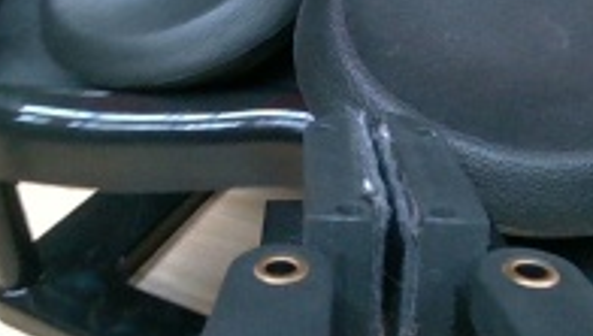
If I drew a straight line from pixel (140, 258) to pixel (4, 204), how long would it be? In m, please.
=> 0.061
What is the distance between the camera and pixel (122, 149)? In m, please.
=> 0.156
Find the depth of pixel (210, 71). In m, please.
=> 0.152
